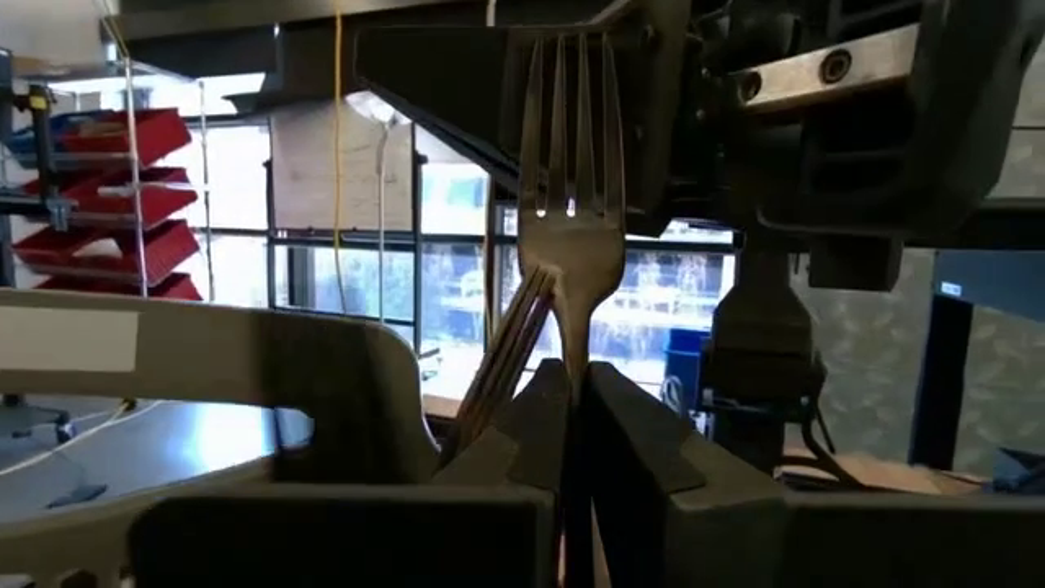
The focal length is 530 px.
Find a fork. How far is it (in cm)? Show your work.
Position in the image: (572, 229)
Endpoints: (520, 218), (622, 218)
Size in the image = 622 - 520 = 102 px
Physical size ≈ 2.3 cm
Depth = focal length × physical size / size in the image = 530 × 2.3 / 102 = 12.0 cm
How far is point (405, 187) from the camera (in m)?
3.204
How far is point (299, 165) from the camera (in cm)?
334.4
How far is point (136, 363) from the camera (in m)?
0.118
